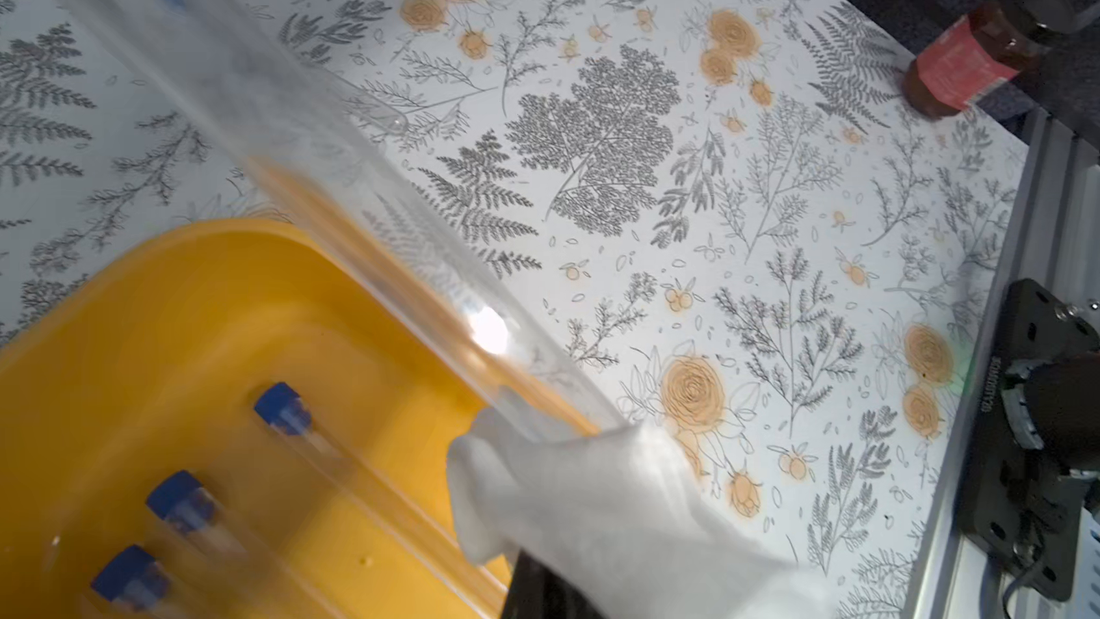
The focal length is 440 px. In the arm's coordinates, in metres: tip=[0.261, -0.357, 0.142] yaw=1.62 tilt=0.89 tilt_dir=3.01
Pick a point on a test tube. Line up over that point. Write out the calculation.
Test tube: at (299, 612)
Where the gripper would land: (490, 514)
Offset right in the picture ≈ -0.075 m
Offset up in the picture ≈ -0.032 m
Picture right, in the arm's axes = (cos(yaw), sin(yaw)) = (cos(1.62), sin(1.62)) = (-0.049, 0.999)
Picture up, in the arm's axes = (-sin(yaw), cos(yaw)) = (-0.999, -0.049)
Move = offset right × picture right + offset up × picture up = -0.075 × (-0.049, 0.999) + (-0.032) × (-0.999, -0.049) = (0.036, -0.073) m
Goal = tip + move = (0.261, -0.357) + (0.036, -0.073) = (0.297, -0.430) m
Distance to move = √(0.036² + (-0.073)²) = 0.081 m
Lined up already (within 0.02 m)? 0.081 ≥ 0.02, so no
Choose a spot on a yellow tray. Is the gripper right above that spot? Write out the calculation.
Yellow tray: at (112, 400)
Where the gripper would land: (490, 514)
Offset right in the picture ≈ -0.147 m
Offset up in the picture ≈ 0.038 m
Picture right, in the arm's axes = (cos(yaw), sin(yaw)) = (cos(1.62), sin(1.62)) = (-0.049, 0.999)
Picture up, in the arm's axes = (-sin(yaw), cos(yaw)) = (-0.999, -0.049)
Move = offset right × picture right + offset up × picture up = -0.147 × (-0.049, 0.999) + 0.038 × (-0.999, -0.049) = (-0.031, -0.149) m
Goal = tip + move = (0.261, -0.357) + (-0.031, -0.149) = (0.230, -0.506) m
Distance to move = √((-0.031)² + (-0.149)²) = 0.152 m
Lined up (within 0.02 m)? 0.152 ≥ 0.02, so no
